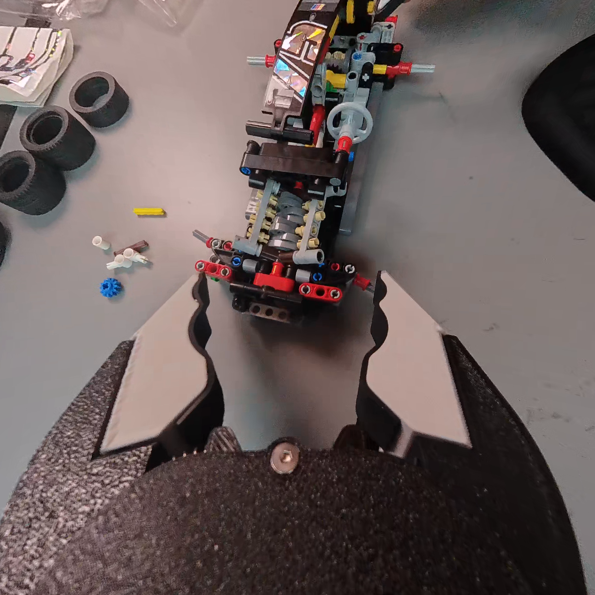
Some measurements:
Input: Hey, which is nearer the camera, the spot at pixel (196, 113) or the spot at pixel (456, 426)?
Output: the spot at pixel (456, 426)
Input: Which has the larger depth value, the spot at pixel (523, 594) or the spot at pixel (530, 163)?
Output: the spot at pixel (530, 163)
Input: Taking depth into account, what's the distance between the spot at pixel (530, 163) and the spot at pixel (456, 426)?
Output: 0.193 m
